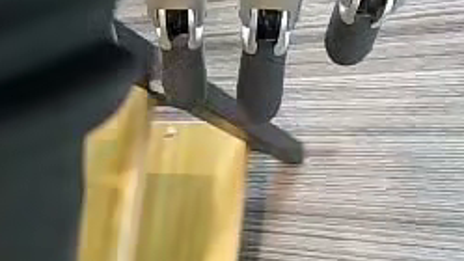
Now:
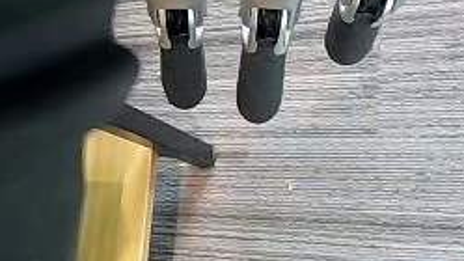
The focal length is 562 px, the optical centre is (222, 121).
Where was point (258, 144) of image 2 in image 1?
[349, 142]
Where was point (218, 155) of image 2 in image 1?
[308, 153]
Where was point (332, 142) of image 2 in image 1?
[430, 141]
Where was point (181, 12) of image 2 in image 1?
on the gripper
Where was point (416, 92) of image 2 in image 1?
out of view
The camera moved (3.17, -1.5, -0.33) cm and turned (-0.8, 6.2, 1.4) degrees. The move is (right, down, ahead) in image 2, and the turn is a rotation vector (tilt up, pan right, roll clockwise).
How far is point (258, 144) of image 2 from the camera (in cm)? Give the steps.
In image 1: (349, 142)
Lens distortion: small
Corrected for the turn = (349, 142) rotated by (0.8, -6.2, -1.4) degrees = (287, 132)
Parallax in x = 287 − 258 = 29 px
Pixels from centre = 287 − 222 = 65 px
Depth = (focal length × move right − pixels from centre × move ahead) ÷ parallax = (562 × 3.17 − 65 × (-0.33)) ÷ 29 = (1781.54 − (-21.45)) ÷ 29 = 1802.99 ÷ 29 = 62.2 cm
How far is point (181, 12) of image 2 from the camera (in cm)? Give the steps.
In image 1: it moves with the camera, so can't triangulate
Estimated depth ≈ 13.4 cm
